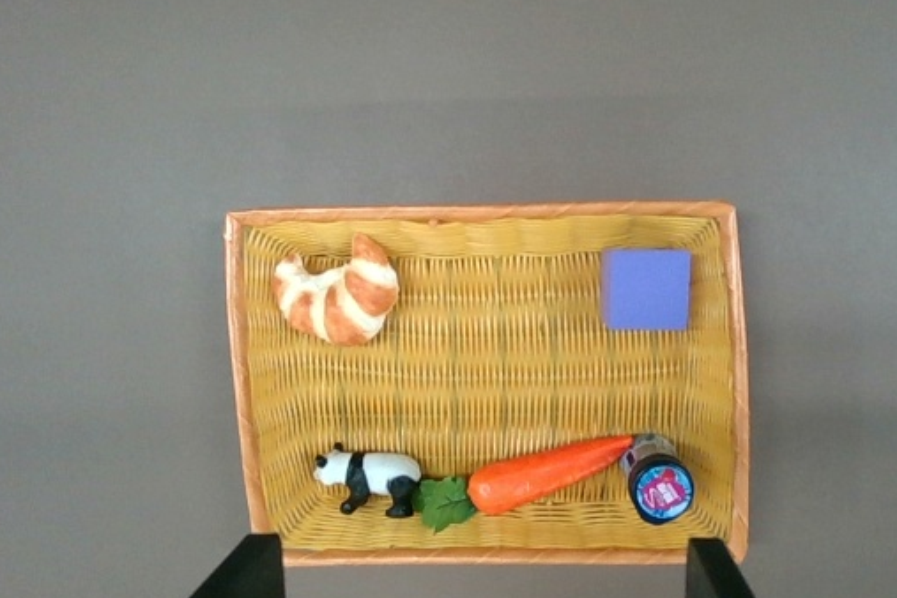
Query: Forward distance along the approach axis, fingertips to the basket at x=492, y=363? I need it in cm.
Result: 42.5 cm
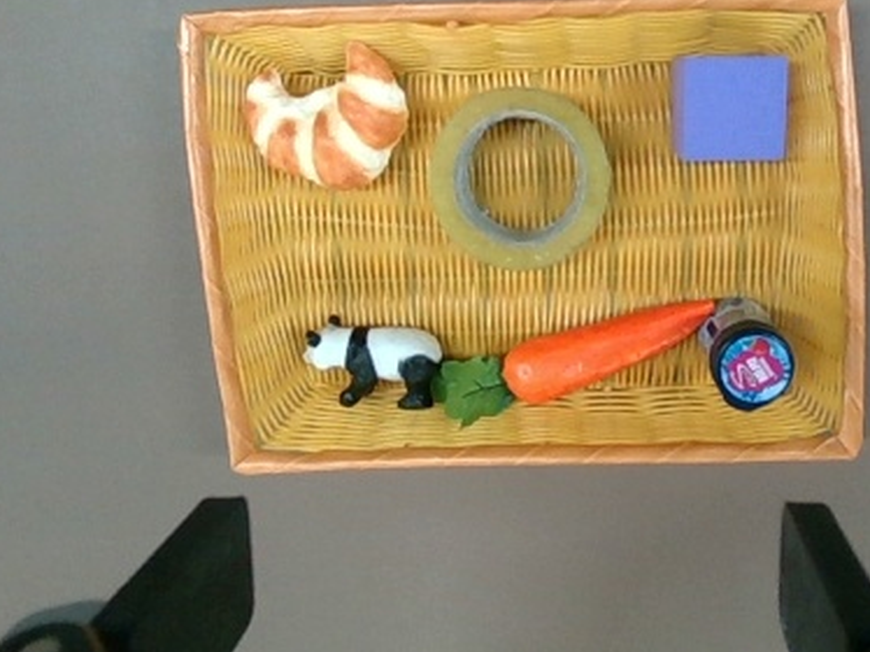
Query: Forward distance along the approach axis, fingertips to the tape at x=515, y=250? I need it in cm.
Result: 39.2 cm
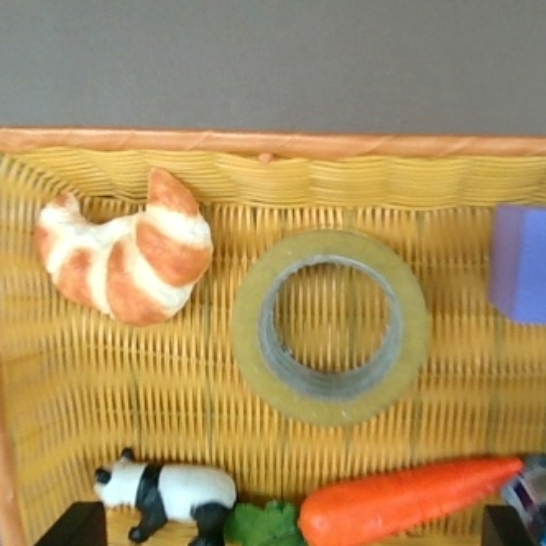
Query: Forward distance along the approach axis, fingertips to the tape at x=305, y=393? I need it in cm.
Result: 19.9 cm
